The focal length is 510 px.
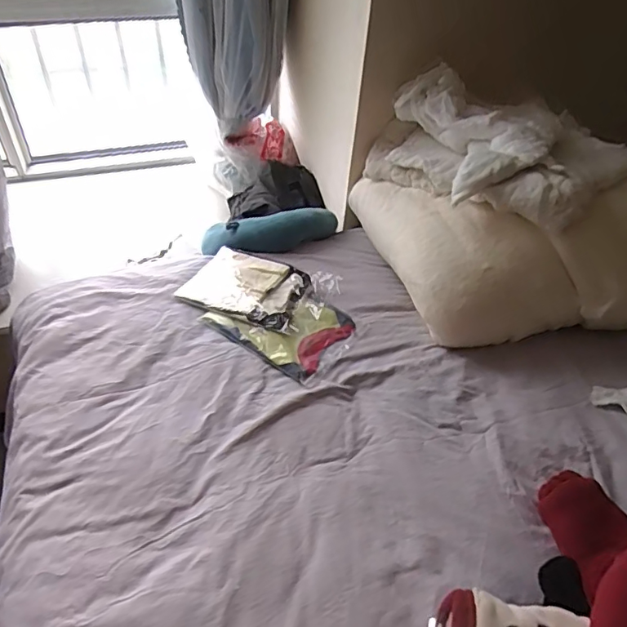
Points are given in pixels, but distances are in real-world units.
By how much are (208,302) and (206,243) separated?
287mm

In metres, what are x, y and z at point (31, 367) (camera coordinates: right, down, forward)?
(-0.538, 0.104, 0.977)

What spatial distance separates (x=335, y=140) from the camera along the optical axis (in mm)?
1615

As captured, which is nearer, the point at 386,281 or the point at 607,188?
the point at 607,188

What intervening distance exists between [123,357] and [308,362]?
0.37 meters

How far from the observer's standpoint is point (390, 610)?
2.321ft

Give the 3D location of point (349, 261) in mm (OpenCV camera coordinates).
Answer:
(89, -131, 1290)

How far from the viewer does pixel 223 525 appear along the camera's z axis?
776 mm

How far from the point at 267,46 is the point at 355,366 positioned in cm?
110.1

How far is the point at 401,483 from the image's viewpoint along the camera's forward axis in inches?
33.35

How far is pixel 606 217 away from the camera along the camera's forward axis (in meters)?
0.98

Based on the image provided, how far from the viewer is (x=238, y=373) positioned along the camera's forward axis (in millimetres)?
1001

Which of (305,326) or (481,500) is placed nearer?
(481,500)

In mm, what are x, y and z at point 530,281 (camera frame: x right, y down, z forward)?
(428, -64, 1010)

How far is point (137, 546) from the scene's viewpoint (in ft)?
2.50

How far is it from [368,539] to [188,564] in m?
0.27

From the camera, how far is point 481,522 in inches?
31.68

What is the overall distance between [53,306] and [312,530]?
72.1 centimetres

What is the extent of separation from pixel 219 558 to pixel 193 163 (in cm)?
158.1

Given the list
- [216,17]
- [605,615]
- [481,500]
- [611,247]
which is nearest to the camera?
[605,615]

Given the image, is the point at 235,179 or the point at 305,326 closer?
the point at 305,326

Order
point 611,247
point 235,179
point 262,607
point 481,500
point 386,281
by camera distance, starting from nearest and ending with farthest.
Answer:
point 262,607 → point 481,500 → point 611,247 → point 386,281 → point 235,179

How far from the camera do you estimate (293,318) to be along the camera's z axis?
3.595ft
